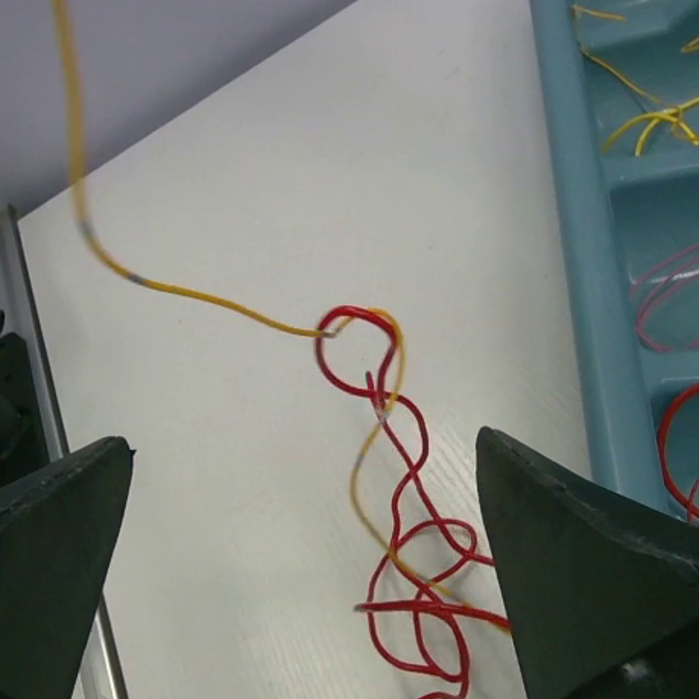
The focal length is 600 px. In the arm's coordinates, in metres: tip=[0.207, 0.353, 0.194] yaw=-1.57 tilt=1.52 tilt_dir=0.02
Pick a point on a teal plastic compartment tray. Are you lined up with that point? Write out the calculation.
Teal plastic compartment tray: pixel (634, 211)
Spot straight below the gripper: (430, 617)
Gap right in the image ≈ 0.137 m
Gap up in the image ≈ 0.175 m
Image right, in the arm's axes = (cos(yaw), sin(yaw)) = (cos(-1.57), sin(-1.57)) = (0.001, -1.000)
Image up, in the arm's axes = (-sin(yaw), cos(yaw)) = (1.000, 0.001)
Move = gap right × image right + gap up × image up = 0.137 × (0.001, -1.000) + 0.175 × (1.000, 0.001) = (0.175, -0.137) m
Target = tip + move = (0.207, 0.353) + (0.175, -0.137) = (0.382, 0.216) m
Distance to move = √(0.175² + (-0.137)²) = 0.222 m
Lined up (within 0.02 m)? 0.222 ≥ 0.02, so no
